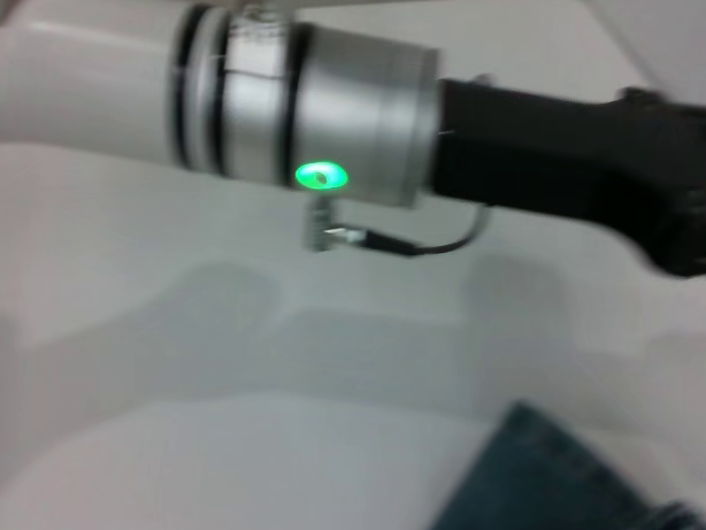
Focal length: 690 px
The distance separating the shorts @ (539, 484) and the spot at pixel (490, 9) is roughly 44 centimetres.
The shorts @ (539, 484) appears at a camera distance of 33 centimetres.
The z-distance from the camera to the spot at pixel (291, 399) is 37 centimetres.
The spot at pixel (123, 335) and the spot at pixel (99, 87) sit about 19 centimetres from each other.
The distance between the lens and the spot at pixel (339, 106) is 24 centimetres.
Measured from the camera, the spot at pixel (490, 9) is 62 centimetres away.
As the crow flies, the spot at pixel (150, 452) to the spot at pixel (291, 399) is 7 centimetres.
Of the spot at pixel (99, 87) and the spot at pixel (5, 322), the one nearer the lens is the spot at pixel (99, 87).
